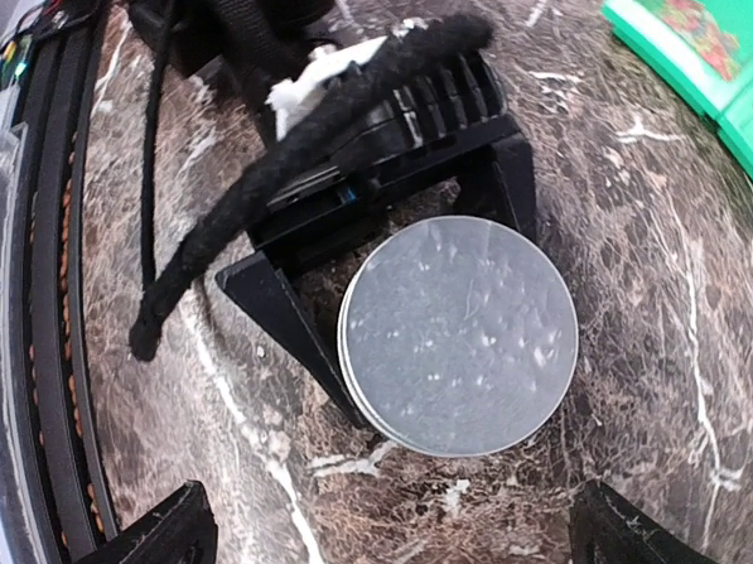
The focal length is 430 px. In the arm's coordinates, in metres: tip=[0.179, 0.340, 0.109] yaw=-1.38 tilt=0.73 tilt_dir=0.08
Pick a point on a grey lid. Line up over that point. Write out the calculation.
Grey lid: at (458, 322)
Spot straight below the gripper: (373, 465)
Offset right in the picture ~ 0.026 m
Offset up in the picture ~ 0.055 m
Picture right, in the arm's axes = (cos(yaw), sin(yaw)) = (cos(-1.38), sin(-1.38)) = (0.190, -0.982)
Picture up, in the arm's axes = (-sin(yaw), cos(yaw)) = (0.982, 0.190)
Move = offset right * picture right + offset up * picture up = 0.026 * (0.190, -0.982) + 0.055 * (0.982, 0.190) = (0.059, -0.015) m
New position = tip + move = (0.179, 0.340) + (0.059, -0.015) = (0.238, 0.325) m
Length of the move = sqrt(0.059**2 + (-0.015)**2) = 0.061 m
Already lined up (within 0.02 m)? 0.061 >= 0.02, so no
